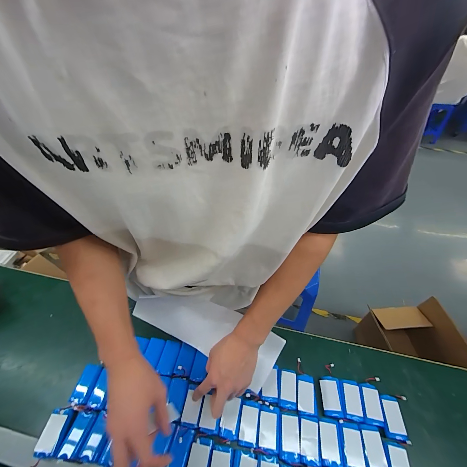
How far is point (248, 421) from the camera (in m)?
0.427
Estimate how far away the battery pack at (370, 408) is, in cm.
45.5
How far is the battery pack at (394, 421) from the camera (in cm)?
44.0
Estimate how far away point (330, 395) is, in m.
0.457
